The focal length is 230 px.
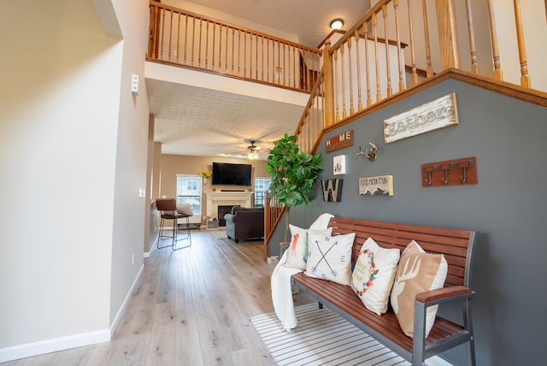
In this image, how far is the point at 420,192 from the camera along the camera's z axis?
1.66 m

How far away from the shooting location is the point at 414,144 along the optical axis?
1703 millimetres

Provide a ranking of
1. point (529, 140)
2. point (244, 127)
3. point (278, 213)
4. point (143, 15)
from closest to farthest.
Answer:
1. point (529, 140)
2. point (143, 15)
3. point (278, 213)
4. point (244, 127)

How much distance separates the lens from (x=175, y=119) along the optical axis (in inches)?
186

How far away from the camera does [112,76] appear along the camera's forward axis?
189cm

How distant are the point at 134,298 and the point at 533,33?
4440 millimetres

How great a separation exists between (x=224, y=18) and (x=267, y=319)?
20.4ft

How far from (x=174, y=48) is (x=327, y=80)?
4.37m

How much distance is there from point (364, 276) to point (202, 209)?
7.88 meters

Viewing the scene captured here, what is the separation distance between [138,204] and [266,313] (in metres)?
2.06

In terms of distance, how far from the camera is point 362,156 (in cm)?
220

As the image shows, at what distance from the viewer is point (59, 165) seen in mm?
1734

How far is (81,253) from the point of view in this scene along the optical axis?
175 centimetres

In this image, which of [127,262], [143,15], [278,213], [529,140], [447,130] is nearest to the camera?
[529,140]

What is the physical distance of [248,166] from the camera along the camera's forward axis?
9297 mm

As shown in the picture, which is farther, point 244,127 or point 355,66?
point 244,127

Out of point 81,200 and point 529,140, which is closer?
point 529,140

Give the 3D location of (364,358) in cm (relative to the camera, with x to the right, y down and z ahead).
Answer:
(64, 124, 164)

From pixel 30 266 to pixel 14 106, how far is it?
116cm

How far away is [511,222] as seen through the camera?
3.92 feet

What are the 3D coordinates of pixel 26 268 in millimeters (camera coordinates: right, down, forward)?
(-1751, 602, 1653)

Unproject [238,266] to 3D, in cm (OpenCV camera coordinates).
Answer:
(-56, 134, 376)

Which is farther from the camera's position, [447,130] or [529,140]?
[447,130]
